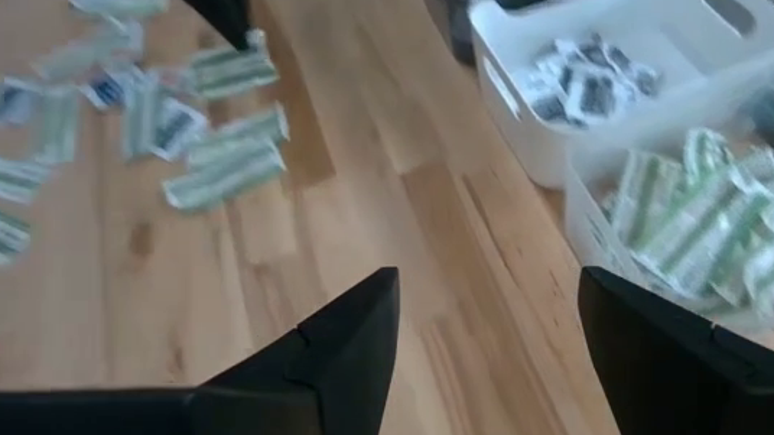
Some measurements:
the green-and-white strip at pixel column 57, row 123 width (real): 0.039 m
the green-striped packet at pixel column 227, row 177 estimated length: 0.092 m
